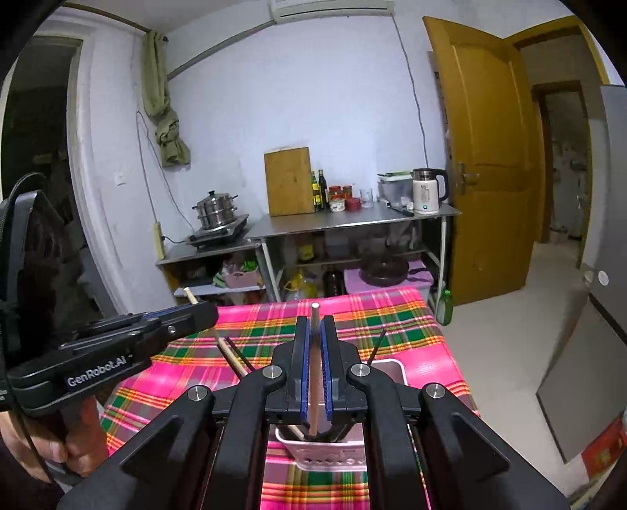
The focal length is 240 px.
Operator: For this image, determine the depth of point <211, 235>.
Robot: 130.5 cm
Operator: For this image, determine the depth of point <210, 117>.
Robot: 138.8 cm
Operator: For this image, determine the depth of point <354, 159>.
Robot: 148.3 cm
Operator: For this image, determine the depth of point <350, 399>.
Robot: 6.9 cm
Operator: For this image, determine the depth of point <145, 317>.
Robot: 13.2 cm
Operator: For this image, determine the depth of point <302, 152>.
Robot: 144.1 cm
